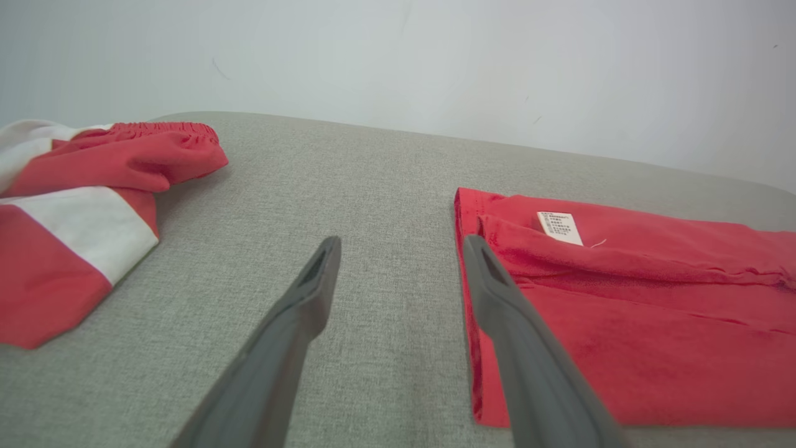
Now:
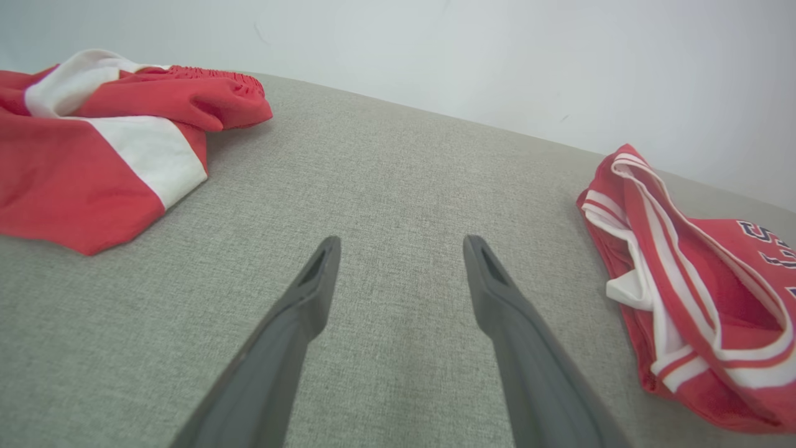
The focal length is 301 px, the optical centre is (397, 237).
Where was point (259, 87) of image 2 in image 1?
[210, 134]
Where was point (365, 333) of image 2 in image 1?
[336, 402]
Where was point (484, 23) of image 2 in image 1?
[443, 36]
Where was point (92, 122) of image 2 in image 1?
[21, 204]
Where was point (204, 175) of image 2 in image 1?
[154, 240]
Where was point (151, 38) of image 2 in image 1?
[110, 86]
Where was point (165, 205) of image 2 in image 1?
[112, 281]
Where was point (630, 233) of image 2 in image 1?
moved
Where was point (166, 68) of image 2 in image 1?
[108, 128]
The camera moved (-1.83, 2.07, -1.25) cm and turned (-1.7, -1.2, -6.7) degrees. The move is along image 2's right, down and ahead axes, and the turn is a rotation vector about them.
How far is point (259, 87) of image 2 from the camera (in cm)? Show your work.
Match in image 1: (210, 134)
Lens distortion: small
Corrected for the turn = (210, 134) rotated by (1.7, 1.2, 6.7) degrees = (230, 104)
Disparity in x = 230 - 259 = -29 px
Pixels from centre = 230 - 397 = -167 px
Depth = (focal length * move right - pixels from centre * move ahead) / disparity = (301 * (-1.83) - (-167) * (-1.25)) / (-29) = (-550.83 - 208.75) / (-29) = -759.58 / (-29) = 26.2 cm
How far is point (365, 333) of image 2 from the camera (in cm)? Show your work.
Match in image 1: (336, 402)
Lens distortion: small
Corrected for the turn = (336, 402) rotated by (1.7, 1.2, 6.7) degrees = (325, 382)
Disparity in y = 382 - 333 = 49 px
Pixels from centre = 382 - 237 = 145 px
Depth = (focal length * move down - pixels from centre * move ahead) / disparity = (301 * 2.07 - 145 * (-1.25)) / 49 = (623.07 - (-181.25)) / 49 = 804.32 / 49 = 16.4 cm
